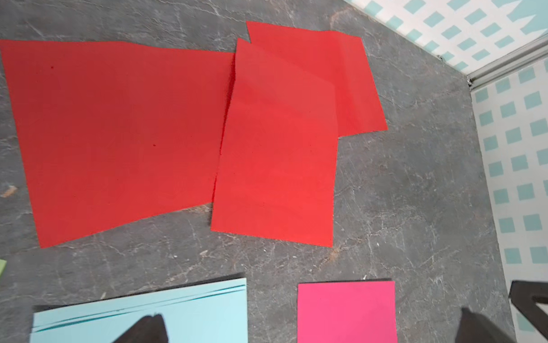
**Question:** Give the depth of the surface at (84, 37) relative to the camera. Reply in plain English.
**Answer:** Looking through the camera, the surface at (84, 37) is about 276 millimetres away.

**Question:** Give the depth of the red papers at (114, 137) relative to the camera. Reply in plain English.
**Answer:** Looking through the camera, the red papers at (114, 137) is about 268 millimetres away.

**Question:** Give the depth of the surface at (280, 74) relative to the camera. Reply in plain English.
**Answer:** Looking through the camera, the surface at (280, 74) is about 373 millimetres away.

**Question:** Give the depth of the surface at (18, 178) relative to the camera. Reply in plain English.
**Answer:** Looking through the camera, the surface at (18, 178) is about 235 millimetres away.

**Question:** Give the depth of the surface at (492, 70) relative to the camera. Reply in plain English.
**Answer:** Looking through the camera, the surface at (492, 70) is about 656 millimetres away.

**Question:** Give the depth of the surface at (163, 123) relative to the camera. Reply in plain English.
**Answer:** Looking through the camera, the surface at (163, 123) is about 291 millimetres away.

